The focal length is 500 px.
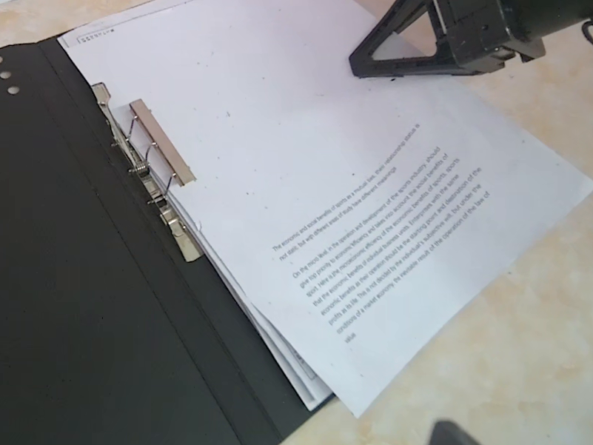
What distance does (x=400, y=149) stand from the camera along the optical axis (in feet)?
1.30

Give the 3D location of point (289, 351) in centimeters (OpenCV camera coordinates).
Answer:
(-0.8, 6.7, 29.9)

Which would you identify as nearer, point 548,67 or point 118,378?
point 118,378

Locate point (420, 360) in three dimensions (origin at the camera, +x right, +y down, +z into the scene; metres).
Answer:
(0.068, 0.074, 0.330)

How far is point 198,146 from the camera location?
33.9 cm

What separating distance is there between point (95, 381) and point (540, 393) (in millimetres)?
261

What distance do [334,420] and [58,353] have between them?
0.504 feet

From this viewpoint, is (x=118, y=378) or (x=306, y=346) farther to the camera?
(x=306, y=346)

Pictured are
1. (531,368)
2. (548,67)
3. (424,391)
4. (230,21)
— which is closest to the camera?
(424,391)

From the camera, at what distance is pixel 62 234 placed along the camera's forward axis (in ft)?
0.92

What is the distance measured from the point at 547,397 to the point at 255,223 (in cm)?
19.4

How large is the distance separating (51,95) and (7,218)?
9.4cm

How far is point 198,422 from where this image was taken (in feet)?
0.87

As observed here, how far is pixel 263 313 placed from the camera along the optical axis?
11.94 inches

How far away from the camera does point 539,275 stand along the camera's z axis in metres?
0.39

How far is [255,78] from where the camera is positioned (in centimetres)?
38.5

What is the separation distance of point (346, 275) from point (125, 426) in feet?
0.52

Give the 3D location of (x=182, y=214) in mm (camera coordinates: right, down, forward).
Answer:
(-74, -5, 311)

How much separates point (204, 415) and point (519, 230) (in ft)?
0.84

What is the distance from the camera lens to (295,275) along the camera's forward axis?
32.2 cm

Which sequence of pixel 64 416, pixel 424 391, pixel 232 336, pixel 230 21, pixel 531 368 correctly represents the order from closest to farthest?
pixel 64 416, pixel 232 336, pixel 424 391, pixel 531 368, pixel 230 21

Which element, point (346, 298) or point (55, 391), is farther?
point (346, 298)

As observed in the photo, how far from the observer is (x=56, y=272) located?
0.27 m
